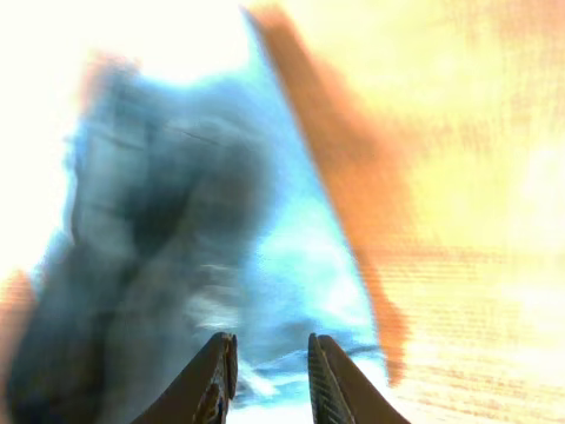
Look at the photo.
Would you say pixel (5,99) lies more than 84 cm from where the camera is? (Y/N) N
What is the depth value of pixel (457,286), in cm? 18.4 cm
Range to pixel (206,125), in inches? 9.4 in
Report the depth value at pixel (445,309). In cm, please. 18.6 cm
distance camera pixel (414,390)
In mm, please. 195 mm
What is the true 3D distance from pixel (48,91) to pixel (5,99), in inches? 2.9 in
